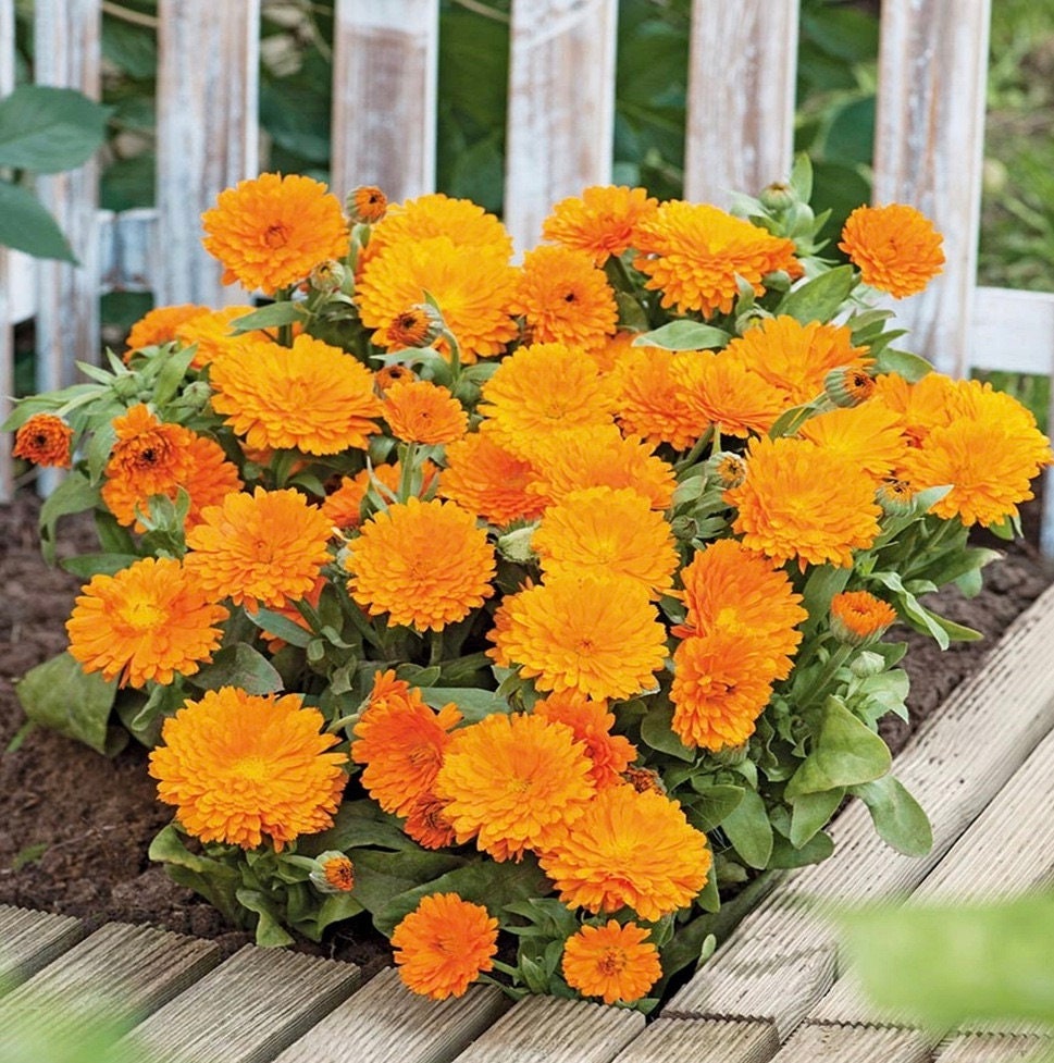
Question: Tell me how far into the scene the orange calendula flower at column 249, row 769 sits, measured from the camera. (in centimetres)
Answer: ~88.2 centimetres

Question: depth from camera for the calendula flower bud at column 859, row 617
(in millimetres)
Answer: ~890 millimetres

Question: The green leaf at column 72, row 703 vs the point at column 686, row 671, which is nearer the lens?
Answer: the point at column 686, row 671

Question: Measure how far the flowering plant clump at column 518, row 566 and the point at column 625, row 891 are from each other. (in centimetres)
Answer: ~14.6 centimetres

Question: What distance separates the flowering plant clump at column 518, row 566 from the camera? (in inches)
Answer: ~36.8 inches

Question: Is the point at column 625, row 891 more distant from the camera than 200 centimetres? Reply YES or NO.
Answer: NO

